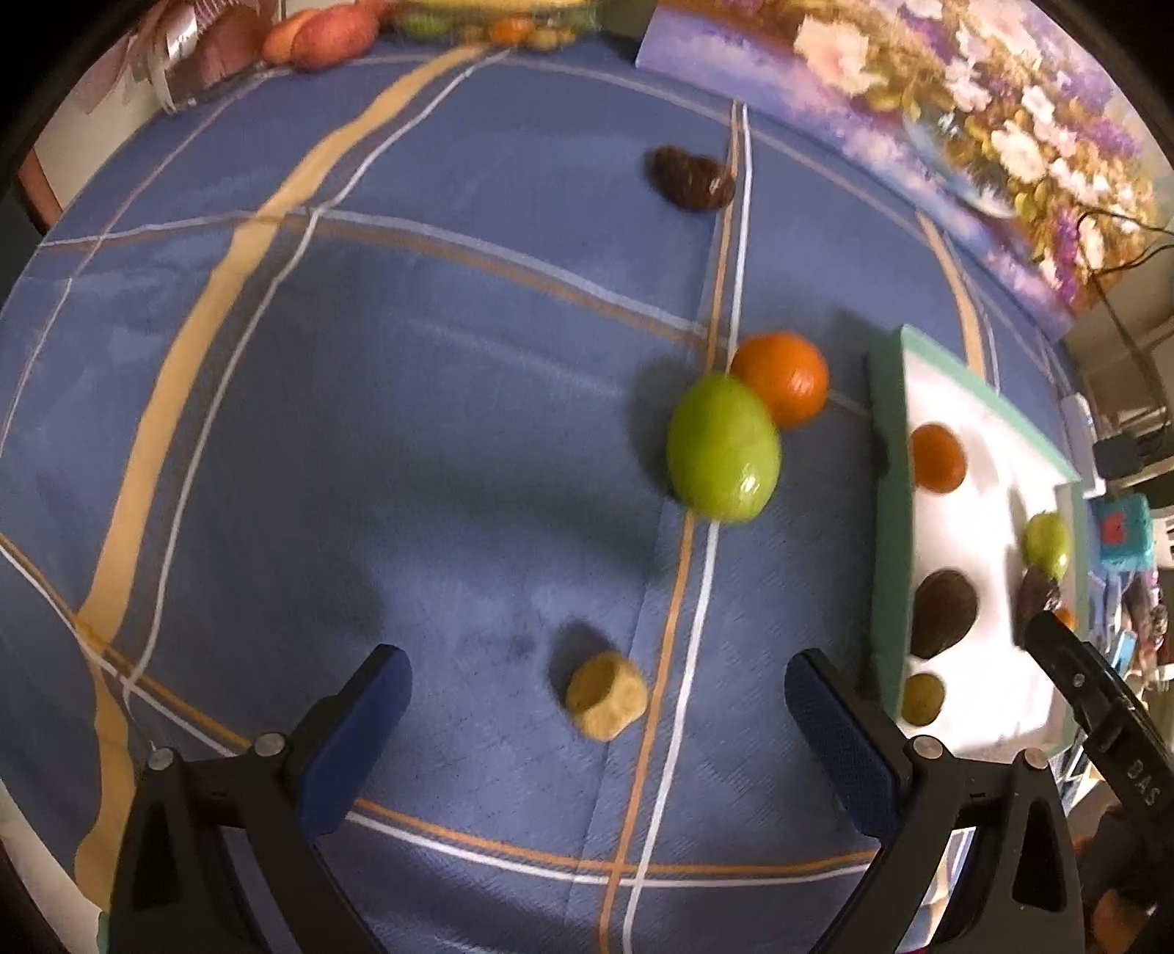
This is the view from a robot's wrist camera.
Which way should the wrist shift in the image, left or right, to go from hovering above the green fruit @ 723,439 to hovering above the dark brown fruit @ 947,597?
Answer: Right.
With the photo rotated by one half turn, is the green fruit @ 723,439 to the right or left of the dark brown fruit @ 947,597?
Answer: Right.
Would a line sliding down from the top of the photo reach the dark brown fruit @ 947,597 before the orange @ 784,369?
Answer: No.
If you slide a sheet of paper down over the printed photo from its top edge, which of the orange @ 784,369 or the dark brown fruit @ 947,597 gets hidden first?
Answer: The orange.
